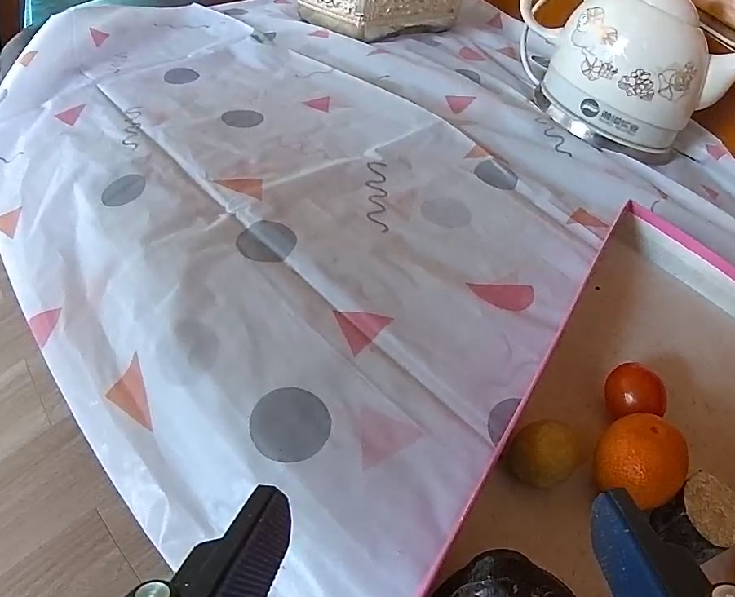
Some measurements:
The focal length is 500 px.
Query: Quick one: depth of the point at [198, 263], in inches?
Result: 9 inches
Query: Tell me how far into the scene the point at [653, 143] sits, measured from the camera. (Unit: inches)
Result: 16 inches
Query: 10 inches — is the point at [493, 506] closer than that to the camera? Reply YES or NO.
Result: YES
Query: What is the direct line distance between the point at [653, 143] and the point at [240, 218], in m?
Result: 0.38 metres
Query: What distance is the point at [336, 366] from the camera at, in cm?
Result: 21 centimetres
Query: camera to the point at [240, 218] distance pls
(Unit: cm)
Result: 26 centimetres
